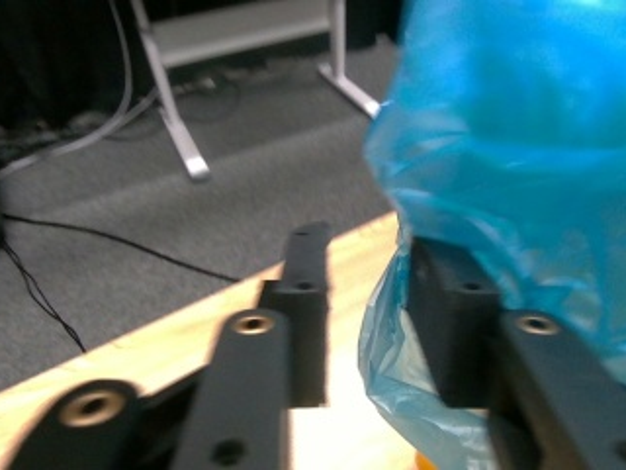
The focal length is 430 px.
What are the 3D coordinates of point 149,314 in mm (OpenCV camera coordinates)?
(-431, 210, 1135)

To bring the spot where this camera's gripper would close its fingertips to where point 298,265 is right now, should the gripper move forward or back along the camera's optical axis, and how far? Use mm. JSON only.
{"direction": "back", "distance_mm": 23}

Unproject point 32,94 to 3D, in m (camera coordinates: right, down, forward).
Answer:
(-1.062, -0.530, 1.636)

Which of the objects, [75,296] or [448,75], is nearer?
[448,75]

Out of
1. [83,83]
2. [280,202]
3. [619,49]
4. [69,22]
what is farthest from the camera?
[83,83]

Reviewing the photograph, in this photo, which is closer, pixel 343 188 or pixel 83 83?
pixel 343 188

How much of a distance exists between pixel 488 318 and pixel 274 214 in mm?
1301

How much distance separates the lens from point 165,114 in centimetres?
171.3

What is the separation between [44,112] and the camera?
5.565 feet

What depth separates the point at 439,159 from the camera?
89mm

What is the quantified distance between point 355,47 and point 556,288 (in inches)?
89.10

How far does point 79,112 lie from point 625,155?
2014mm

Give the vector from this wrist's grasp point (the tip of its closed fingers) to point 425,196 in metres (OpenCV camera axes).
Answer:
(0.011, -0.016, -0.021)

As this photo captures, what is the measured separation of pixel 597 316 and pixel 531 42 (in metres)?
0.057

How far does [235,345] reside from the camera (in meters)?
0.067

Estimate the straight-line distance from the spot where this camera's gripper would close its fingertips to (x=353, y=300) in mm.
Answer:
284

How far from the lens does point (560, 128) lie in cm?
8.2

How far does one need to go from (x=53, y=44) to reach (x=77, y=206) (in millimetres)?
626

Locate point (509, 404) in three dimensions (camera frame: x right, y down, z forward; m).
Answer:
(0.031, 0.026, 0.065)

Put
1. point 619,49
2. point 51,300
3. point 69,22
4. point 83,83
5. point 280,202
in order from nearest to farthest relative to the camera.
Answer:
point 619,49
point 51,300
point 280,202
point 69,22
point 83,83

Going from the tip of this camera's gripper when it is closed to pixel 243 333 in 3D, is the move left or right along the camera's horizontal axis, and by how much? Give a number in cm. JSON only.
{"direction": "left", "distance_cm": 2.5}

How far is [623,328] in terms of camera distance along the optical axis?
8.4 cm

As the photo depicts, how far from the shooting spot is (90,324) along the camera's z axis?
112.1cm

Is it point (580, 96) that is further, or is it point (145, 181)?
point (145, 181)

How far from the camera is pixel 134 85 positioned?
1.716 m

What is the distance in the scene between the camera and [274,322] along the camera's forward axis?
72 millimetres

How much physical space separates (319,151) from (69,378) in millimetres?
1313
